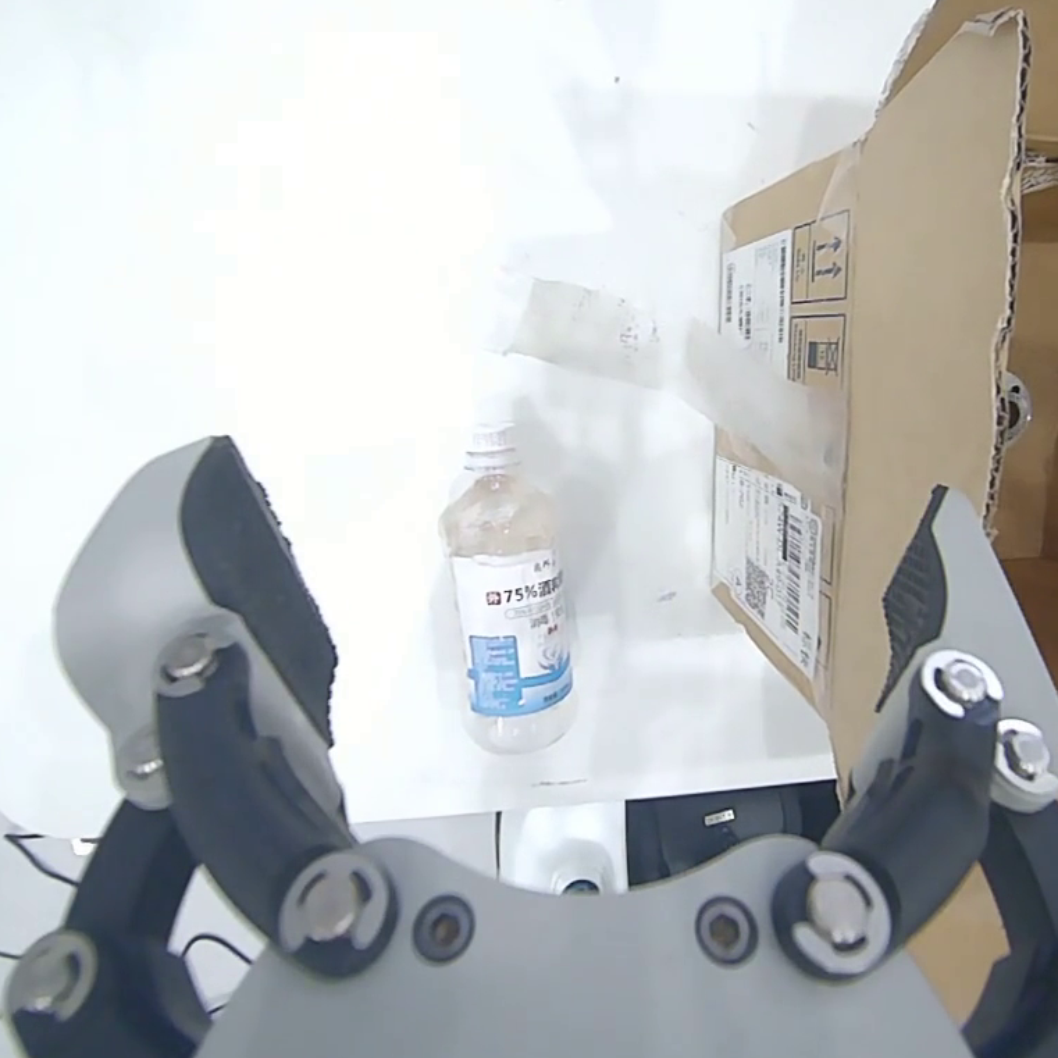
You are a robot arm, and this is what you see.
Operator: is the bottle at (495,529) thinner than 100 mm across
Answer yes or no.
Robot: yes
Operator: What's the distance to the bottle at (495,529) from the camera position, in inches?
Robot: 13.8 in
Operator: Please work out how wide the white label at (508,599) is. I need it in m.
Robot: 0.056 m
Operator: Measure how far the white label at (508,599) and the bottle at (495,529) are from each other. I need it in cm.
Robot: 3.8 cm
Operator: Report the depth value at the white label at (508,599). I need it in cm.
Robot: 35.1 cm
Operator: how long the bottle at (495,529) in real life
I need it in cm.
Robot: 18.5 cm
